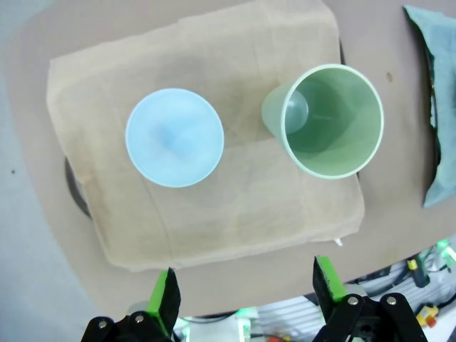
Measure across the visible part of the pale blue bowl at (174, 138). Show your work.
True span ≈ 11.9 cm
Edge pixels: (174, 88), (174, 187)
Span in pixels = 187 - 88 = 99 px
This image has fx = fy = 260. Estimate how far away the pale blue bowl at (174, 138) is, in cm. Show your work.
Distance = focal length * true span / span in pixels = 260 * 11.9 / 99 = 31.3 cm
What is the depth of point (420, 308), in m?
0.70
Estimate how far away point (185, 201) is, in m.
0.36
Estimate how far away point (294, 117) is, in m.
0.32
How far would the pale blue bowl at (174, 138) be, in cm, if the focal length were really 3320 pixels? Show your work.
Distance = focal length * true span / span in pixels = 3320 * 11.9 / 99 = 399.1 cm
